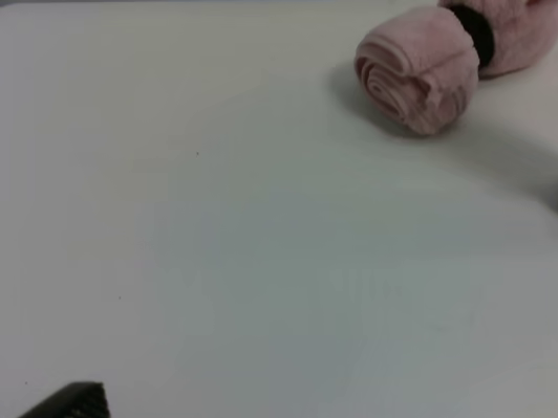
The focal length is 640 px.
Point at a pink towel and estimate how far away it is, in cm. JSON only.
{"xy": [415, 63], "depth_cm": 45.8}
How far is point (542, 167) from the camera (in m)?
0.496
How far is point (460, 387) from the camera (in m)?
0.381
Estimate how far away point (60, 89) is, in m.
0.558
